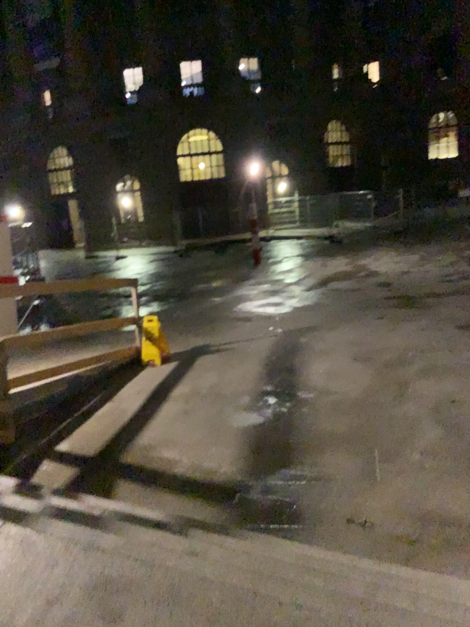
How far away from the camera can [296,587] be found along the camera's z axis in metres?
1.92

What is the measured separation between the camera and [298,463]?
13.7 feet

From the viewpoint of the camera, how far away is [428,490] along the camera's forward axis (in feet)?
12.0

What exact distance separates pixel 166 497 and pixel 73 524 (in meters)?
1.22

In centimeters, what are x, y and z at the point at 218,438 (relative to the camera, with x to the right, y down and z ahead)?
(-14, 118, 470)

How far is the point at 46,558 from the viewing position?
2.06 m

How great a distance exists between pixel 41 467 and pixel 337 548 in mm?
2592

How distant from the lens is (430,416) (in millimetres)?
4777

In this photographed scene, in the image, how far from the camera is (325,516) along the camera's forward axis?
3.46m

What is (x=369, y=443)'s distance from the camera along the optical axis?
4395 millimetres

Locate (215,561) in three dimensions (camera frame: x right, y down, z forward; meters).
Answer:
(-0.08, 1.08, 2.23)

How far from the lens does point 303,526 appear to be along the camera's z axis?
3340 mm

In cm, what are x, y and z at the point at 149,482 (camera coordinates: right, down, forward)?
(-66, 136, 407)

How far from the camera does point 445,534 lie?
3.20 meters
